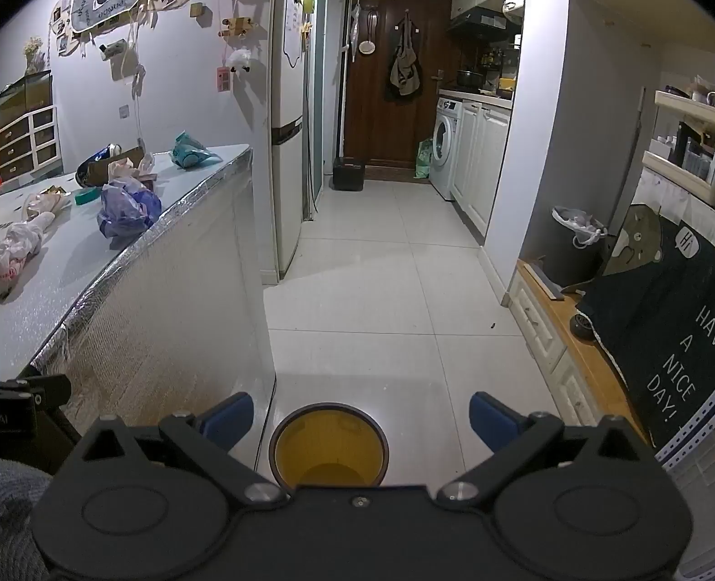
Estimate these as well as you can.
> What's the camera's distance to the spot at x=305, y=454? A rough figure will do. Answer in a sentence.
The range from the camera to the spot at x=305, y=454 is 0.8 meters.
> Is it more than 5 meters from the camera to the spot at x=342, y=26? (yes/no)
No.
> Which one is closer up, the spot at x=160, y=334 or the spot at x=327, y=36? Answer in a sentence.
Weighing the spot at x=160, y=334 against the spot at x=327, y=36 for camera distance, the nearer is the spot at x=160, y=334.
> The spot at x=381, y=292 is it farther from camera than the spot at x=389, y=106? (yes/no)
No.
> Is the gap between the camera and the spot at x=281, y=512 smaller than 0.02 meters? (yes/no)
No.
> Any idea how far the spot at x=281, y=512 is from the spot at x=342, y=26? A rough figure will do. Answer in a sentence.
The actual distance between the spot at x=281, y=512 and the spot at x=342, y=26 is close to 3.2 meters.
